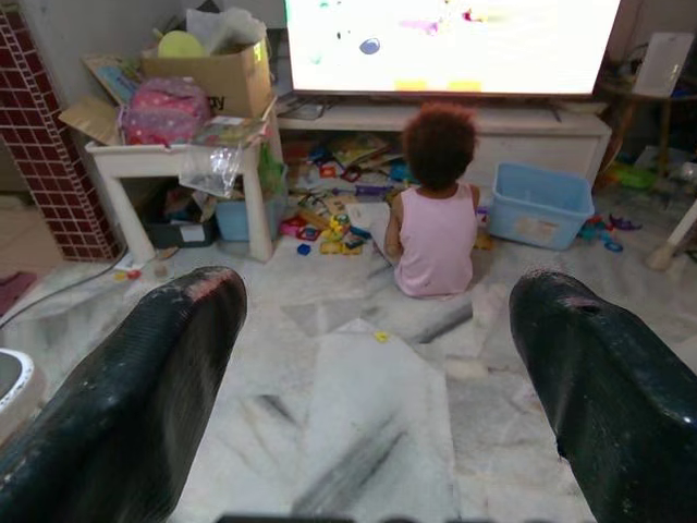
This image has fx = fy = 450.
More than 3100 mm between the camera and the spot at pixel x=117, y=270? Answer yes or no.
No.
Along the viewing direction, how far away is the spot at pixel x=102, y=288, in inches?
Close to 52.3 in.
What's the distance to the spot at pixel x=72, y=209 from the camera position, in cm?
That's 131.1 cm.
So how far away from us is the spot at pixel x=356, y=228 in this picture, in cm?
It's 152.5 cm away.
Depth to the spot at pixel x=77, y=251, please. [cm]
Around 139.6 cm.
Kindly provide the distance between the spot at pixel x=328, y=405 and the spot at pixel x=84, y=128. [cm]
About 98.2 cm.
